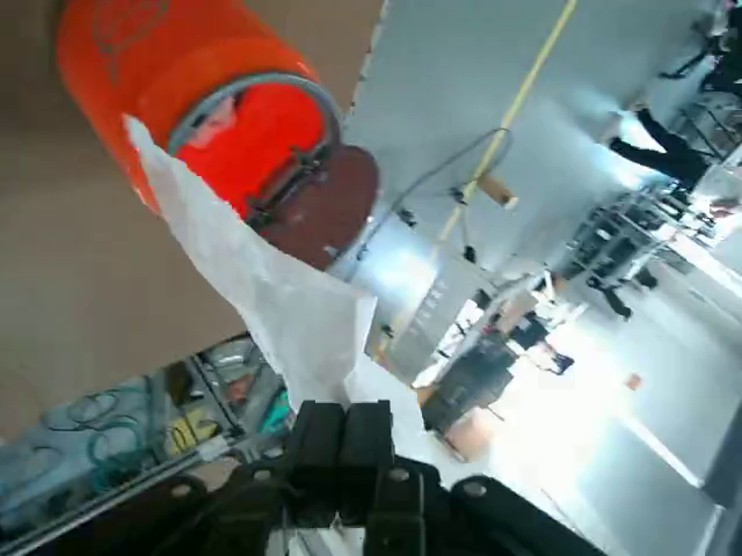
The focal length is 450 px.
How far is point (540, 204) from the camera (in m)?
3.751
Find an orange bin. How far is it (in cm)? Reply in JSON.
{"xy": [164, 63], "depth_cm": 30.3}
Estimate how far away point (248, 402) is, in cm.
211.4
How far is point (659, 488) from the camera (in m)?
4.651
